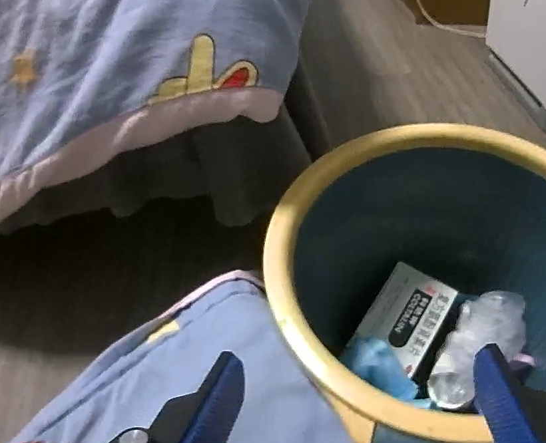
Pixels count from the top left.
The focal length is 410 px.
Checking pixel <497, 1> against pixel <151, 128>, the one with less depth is pixel <151, 128>.
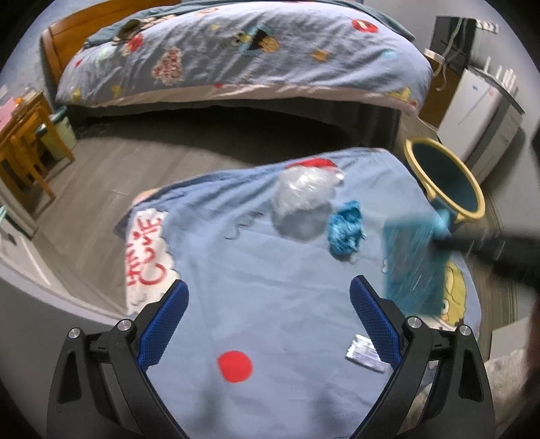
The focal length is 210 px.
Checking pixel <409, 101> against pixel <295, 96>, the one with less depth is pixel <409, 101>.
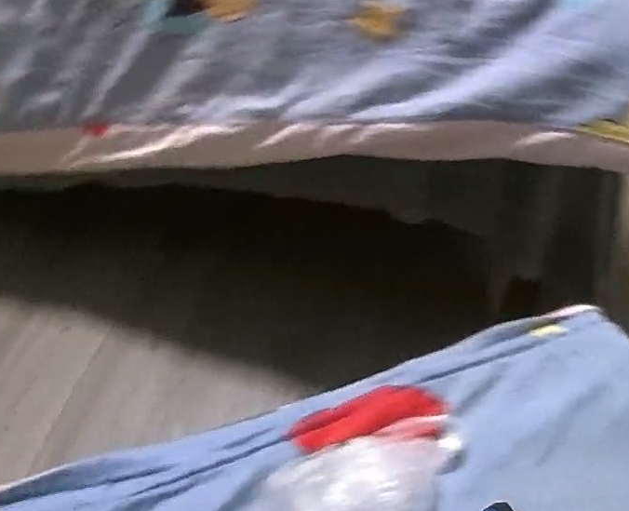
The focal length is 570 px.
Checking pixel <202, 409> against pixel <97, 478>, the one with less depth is pixel <97, 478>.
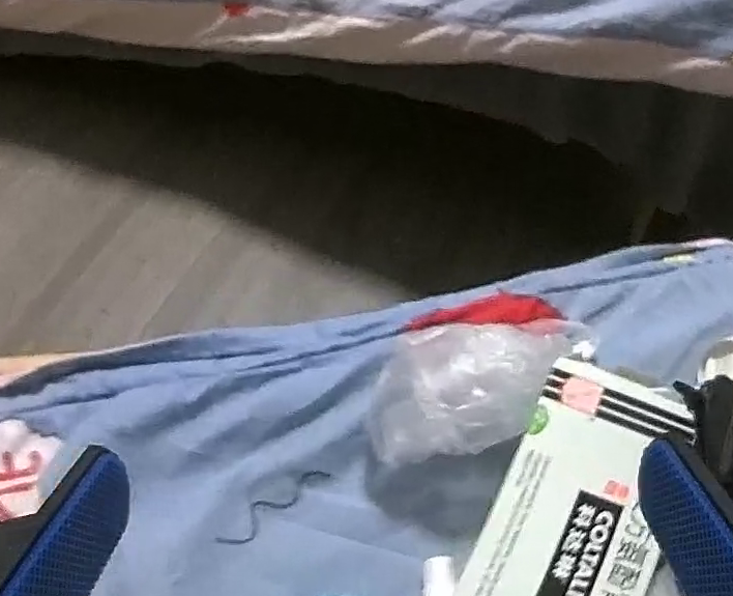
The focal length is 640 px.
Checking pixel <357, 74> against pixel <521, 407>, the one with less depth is pixel <521, 407>.
